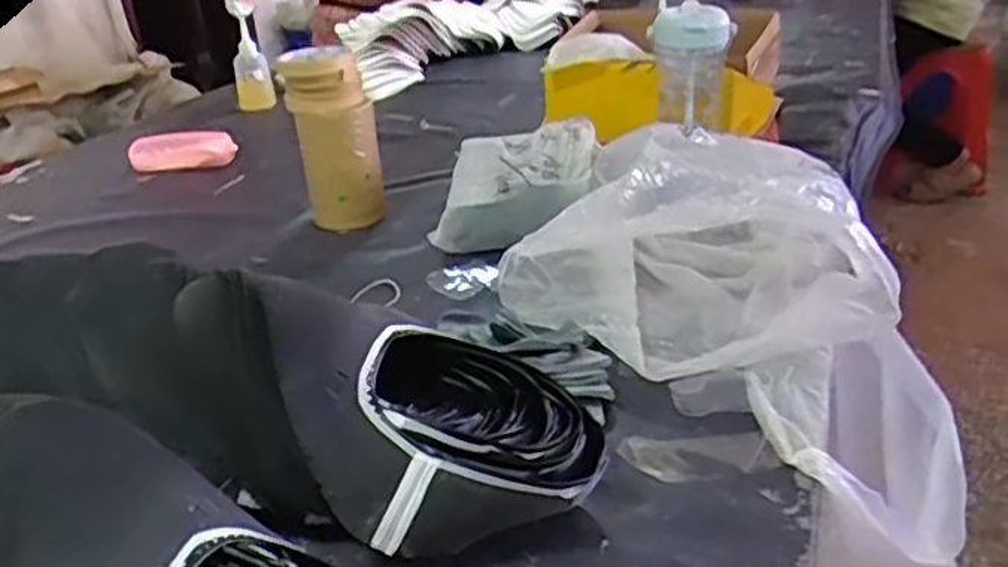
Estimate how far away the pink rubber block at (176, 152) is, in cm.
125.4
